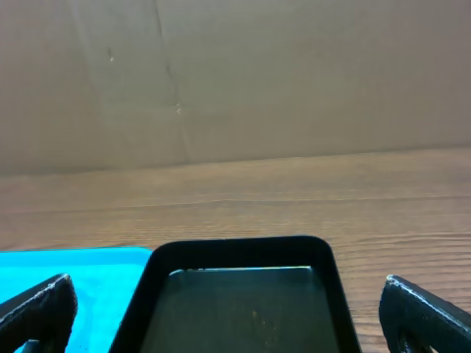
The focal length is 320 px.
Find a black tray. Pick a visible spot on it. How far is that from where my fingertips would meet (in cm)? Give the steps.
Where the fingertips would meet: at (224, 292), depth ≈ 9.5 cm
Black tray: at (240, 294), depth ≈ 32.3 cm
Ahead = object depth - fingertip depth = 32.3 - 9.5 = 22.8 cm
Right of the fingertips ≈ 1.6 cm
Down from the fingertips ≈ 8.7 cm
Total distance = √(ahead² + right² + down²) = √(22.8² + 1.6² + 8.7²) = 24.5 cm
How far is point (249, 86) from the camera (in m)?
0.566
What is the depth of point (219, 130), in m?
0.612
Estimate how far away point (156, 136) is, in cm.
63.3
